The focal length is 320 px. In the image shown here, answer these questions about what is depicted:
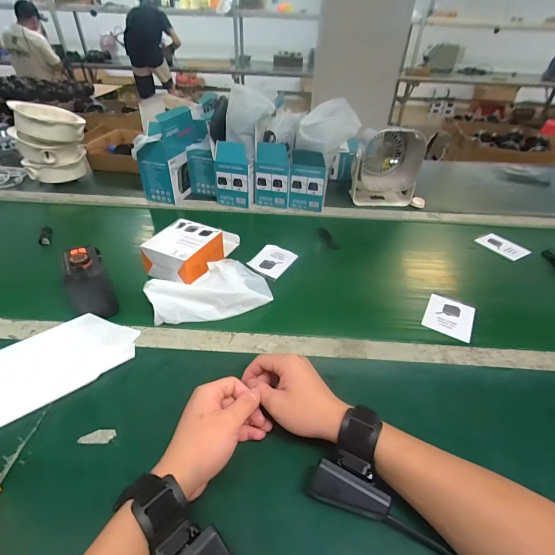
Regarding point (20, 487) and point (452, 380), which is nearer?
point (20, 487)

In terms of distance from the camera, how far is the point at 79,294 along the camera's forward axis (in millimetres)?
456

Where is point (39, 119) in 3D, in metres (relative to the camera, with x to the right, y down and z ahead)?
(-0.561, -0.372, 0.756)

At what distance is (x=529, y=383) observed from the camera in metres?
0.414

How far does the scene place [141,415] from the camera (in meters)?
0.373

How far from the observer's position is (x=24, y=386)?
15.42 inches

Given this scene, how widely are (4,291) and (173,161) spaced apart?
49.9cm

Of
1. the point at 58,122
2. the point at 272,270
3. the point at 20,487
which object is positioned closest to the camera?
the point at 20,487

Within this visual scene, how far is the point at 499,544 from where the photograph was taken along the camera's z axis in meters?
0.244

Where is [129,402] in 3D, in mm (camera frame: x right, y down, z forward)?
(-177, 149, 384)

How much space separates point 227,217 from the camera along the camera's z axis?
85.0 cm

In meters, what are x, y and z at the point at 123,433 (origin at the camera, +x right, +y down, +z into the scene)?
(-0.172, 0.173, 0.357)

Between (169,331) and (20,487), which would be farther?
(169,331)

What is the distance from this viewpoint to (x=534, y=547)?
0.760 ft

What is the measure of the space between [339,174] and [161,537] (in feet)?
3.145

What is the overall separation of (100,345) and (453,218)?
0.866m

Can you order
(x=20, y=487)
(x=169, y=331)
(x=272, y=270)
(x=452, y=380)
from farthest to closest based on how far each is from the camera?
(x=272, y=270) > (x=169, y=331) > (x=452, y=380) > (x=20, y=487)

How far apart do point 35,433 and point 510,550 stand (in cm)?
45.7

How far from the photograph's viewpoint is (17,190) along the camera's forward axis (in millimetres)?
897

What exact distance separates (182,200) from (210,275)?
37.9cm

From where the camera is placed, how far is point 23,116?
752mm

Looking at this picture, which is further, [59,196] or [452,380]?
[59,196]

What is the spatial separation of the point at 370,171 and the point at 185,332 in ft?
2.463
